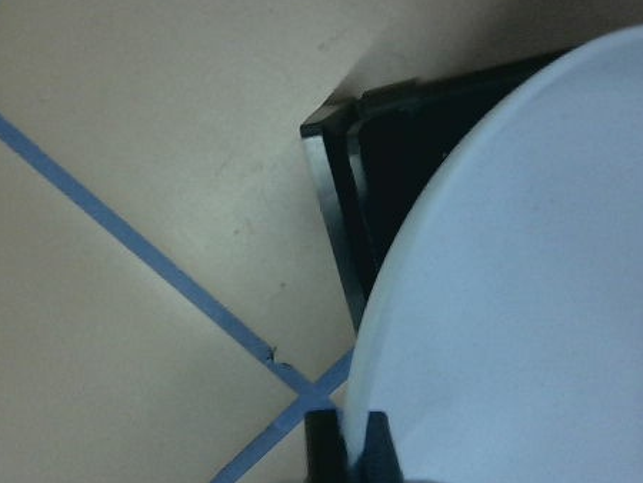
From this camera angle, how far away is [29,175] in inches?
12.08

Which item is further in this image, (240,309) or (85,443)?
(85,443)

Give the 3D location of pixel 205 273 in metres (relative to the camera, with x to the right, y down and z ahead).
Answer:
(-0.055, 0.015, 0.314)

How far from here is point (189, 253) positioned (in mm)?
311

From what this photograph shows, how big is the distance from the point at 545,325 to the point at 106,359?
21.9 centimetres

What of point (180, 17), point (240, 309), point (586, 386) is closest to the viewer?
point (586, 386)

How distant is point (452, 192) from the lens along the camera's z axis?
0.629 ft

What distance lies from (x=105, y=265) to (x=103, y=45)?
103 mm

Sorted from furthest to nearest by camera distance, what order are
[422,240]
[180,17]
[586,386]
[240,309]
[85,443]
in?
[85,443], [240,309], [180,17], [586,386], [422,240]

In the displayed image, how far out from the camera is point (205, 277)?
1.031 feet

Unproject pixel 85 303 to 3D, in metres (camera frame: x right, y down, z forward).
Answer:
(-0.117, 0.031, 0.324)

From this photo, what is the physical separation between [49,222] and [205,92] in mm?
101

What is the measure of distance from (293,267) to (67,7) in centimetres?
15.3

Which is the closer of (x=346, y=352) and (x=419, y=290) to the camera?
(x=419, y=290)

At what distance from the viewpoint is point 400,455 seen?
204mm

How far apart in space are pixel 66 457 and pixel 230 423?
94mm

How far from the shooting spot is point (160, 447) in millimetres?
345

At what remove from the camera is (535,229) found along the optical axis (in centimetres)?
20.5

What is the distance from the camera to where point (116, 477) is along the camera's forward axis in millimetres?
353

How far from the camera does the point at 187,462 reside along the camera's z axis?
346mm

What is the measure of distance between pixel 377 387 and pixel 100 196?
0.173 meters

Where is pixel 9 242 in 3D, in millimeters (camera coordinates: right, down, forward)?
(-152, 0, 318)

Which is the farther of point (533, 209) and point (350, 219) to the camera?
point (350, 219)
